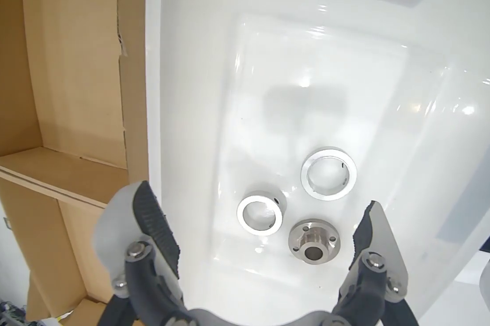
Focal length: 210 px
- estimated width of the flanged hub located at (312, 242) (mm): 54
